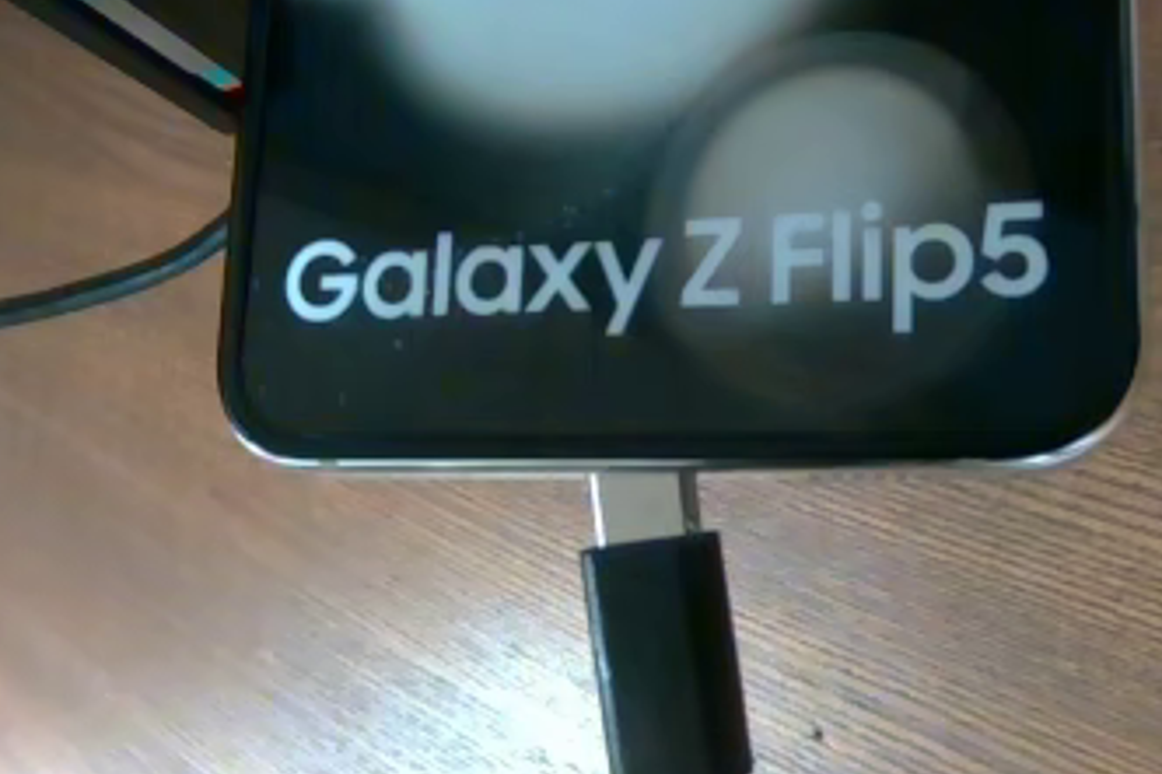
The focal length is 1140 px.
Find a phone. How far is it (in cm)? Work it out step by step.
Position in the image: (687, 201)
Edge pixels: (243, 133), (1135, 133)
Size in pixels = 1135 - 243 = 892 px
True size: about 7.0 cm
Depth = focal length * true size / size in pixels = 1140 * 7.0 / 892 = 8.9 cm
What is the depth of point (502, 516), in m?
0.263
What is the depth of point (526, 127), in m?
0.089
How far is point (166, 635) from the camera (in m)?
0.361
